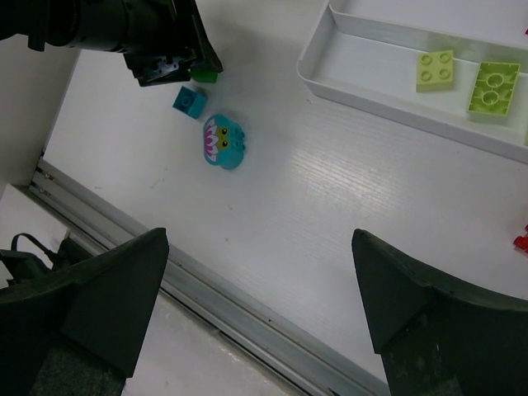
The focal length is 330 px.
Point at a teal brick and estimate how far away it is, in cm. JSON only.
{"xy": [190, 100], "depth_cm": 42.0}
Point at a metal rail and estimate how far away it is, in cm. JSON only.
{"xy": [247, 314], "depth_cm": 39.4}
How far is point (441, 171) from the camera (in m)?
0.316
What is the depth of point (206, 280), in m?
0.419
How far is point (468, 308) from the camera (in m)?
0.063
